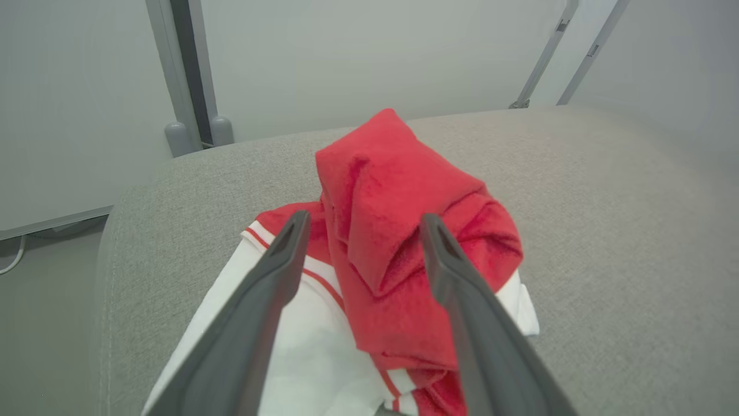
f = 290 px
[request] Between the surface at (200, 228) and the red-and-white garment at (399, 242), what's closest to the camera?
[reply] The red-and-white garment at (399, 242).
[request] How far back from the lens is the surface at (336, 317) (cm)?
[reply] 17.5 centimeters.
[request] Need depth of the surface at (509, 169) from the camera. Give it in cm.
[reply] 34.3 centimeters.
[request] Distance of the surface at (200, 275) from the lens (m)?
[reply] 0.193 meters.
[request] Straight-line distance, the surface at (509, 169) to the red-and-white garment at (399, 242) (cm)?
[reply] 28.5 centimeters.
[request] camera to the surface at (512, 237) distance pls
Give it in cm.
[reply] 14.4 centimeters.
